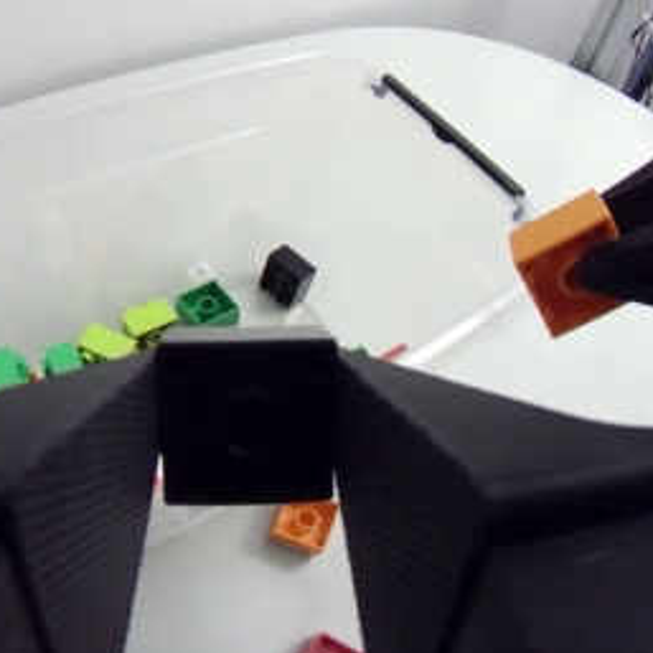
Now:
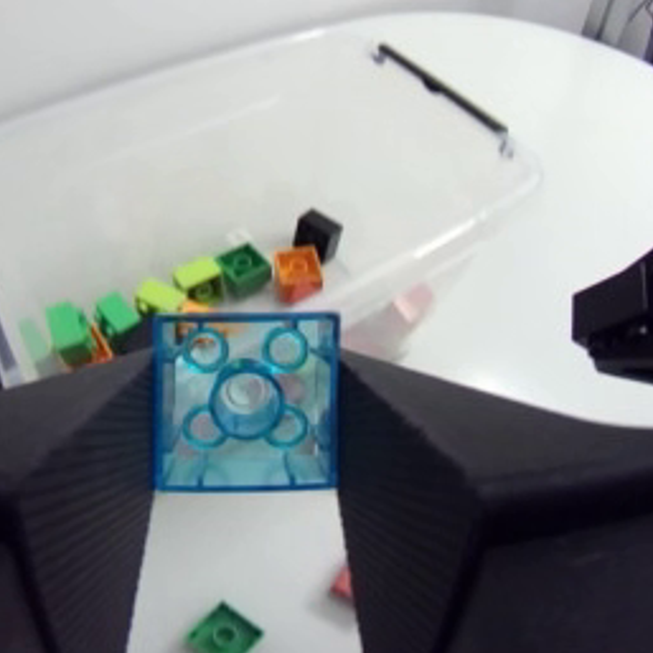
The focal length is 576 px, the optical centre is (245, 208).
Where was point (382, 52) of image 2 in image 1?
[384, 84]
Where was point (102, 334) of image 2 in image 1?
[46, 375]
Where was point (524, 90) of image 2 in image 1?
[512, 122]
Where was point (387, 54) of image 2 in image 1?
[390, 87]
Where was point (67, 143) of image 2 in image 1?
[10, 167]
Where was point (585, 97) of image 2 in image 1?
[574, 134]
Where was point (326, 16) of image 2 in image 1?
[309, 24]
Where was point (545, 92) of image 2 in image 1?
[533, 126]
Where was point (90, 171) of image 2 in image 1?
[35, 200]
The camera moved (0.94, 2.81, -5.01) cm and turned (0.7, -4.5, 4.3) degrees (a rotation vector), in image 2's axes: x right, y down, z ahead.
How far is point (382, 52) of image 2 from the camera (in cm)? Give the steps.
Same point in image 1: (384, 84)
Lens distortion: too large to triangulate
Estimated depth ≈ 35.7 cm
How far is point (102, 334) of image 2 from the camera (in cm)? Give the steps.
Same point in image 1: (46, 375)
Lens distortion: too large to triangulate
Estimated depth ≈ 36.7 cm
